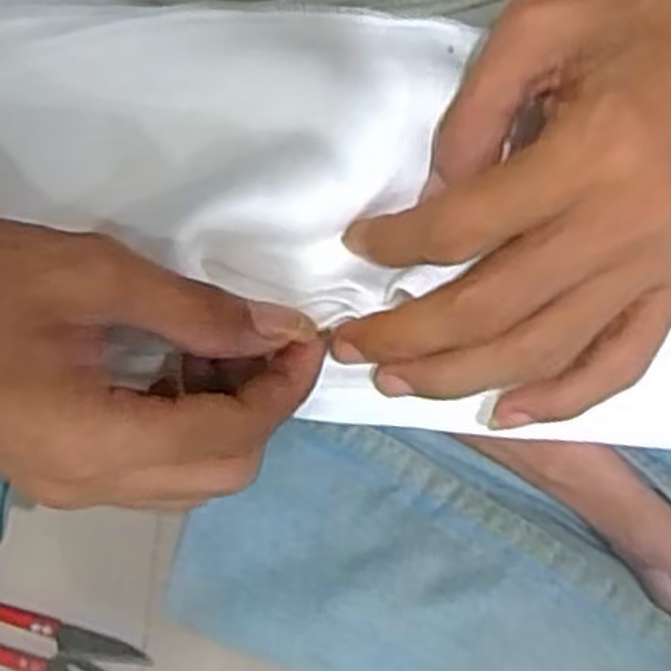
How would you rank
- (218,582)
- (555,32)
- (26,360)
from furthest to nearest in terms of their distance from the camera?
(218,582), (555,32), (26,360)

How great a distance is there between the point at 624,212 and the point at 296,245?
0.10m

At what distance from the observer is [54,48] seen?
297 mm

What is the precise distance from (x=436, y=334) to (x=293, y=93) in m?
0.09

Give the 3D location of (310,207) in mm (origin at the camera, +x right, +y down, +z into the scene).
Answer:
(-7, -37, 278)

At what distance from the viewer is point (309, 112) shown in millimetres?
286

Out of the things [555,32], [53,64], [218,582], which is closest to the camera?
[555,32]

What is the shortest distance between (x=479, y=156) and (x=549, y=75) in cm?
2.8

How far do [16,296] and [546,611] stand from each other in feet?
0.61

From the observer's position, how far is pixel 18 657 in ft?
1.20

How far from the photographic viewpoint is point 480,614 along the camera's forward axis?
29.9 centimetres

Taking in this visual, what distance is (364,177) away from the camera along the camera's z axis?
282mm

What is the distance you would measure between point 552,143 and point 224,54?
10.9cm

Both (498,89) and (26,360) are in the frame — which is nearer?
(26,360)

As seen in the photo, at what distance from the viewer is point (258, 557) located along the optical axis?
0.33 m

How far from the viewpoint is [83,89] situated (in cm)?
29.7

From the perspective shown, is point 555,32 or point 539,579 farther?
point 539,579

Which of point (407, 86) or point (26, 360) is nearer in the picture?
point (26, 360)

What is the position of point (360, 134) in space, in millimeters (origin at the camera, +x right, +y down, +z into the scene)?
(7, -59, 283)

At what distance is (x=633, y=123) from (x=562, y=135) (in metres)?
0.02

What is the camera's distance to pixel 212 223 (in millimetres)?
271

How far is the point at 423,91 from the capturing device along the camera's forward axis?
0.29 metres

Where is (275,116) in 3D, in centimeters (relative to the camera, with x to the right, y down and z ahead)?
(-1.8, -6.5, 28.9)
